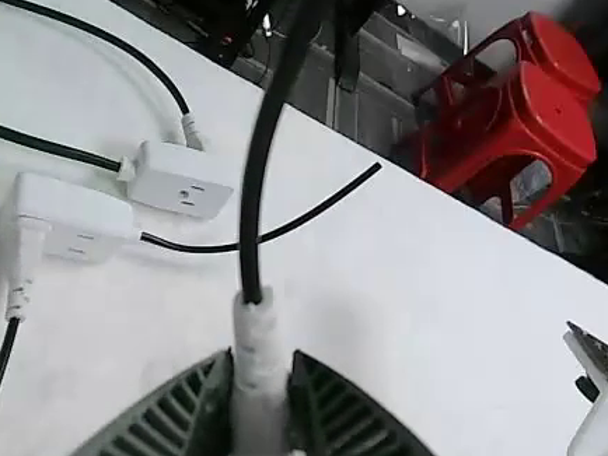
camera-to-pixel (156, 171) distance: 12 inches
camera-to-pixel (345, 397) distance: 4 inches
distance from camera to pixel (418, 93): 85 inches
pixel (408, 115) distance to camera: 81 inches
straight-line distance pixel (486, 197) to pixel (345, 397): 74 inches
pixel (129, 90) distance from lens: 14 inches
